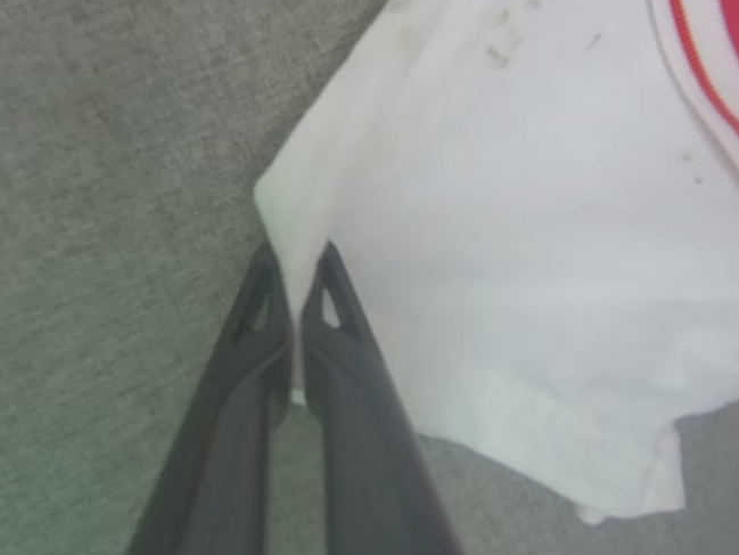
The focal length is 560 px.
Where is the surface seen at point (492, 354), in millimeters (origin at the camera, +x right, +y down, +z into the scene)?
(26, 16, 121)

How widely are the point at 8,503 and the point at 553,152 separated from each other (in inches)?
4.77

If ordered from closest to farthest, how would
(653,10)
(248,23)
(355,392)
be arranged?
(355,392), (248,23), (653,10)

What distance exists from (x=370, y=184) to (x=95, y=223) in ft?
0.162

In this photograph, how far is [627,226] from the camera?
12.6 cm

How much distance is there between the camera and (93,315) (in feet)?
0.307

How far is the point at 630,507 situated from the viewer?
142 millimetres

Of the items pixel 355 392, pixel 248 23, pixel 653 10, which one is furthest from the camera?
pixel 653 10

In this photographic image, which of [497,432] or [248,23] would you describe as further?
[497,432]

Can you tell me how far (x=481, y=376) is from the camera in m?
0.121

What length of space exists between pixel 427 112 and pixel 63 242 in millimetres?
70

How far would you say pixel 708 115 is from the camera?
0.132 m

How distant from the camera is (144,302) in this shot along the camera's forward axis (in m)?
0.096

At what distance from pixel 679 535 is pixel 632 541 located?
16 millimetres

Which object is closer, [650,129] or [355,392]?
[355,392]

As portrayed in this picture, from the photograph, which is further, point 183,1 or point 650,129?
point 650,129

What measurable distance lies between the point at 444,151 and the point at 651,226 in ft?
0.176

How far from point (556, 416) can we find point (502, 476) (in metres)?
0.018

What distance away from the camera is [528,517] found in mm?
135

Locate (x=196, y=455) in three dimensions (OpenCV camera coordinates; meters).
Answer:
(-0.019, 0.020, 0.063)

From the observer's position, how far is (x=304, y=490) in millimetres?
112

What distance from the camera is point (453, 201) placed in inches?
4.32

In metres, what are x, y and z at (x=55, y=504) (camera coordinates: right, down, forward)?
(-0.054, 0.039, 0.096)
